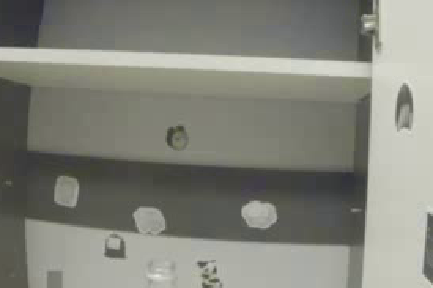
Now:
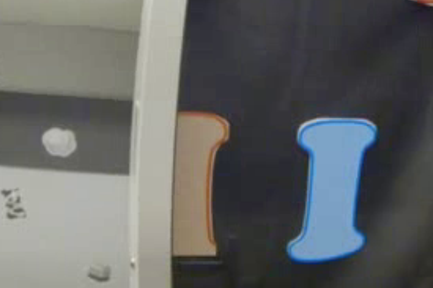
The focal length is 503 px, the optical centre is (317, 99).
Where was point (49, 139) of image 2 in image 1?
[248, 212]
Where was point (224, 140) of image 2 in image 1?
hidden
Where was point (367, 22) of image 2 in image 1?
out of view
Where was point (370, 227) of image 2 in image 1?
out of view
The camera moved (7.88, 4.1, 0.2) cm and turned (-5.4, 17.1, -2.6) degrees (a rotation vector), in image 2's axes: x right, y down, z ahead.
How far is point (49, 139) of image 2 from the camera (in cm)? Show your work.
In image 1: (248, 212)
Lens distortion: too large to triangulate
Estimated depth: about 63.9 cm
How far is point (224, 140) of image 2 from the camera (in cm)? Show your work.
In image 1: hidden, so can't triangulate
Estimated depth: about 82.6 cm
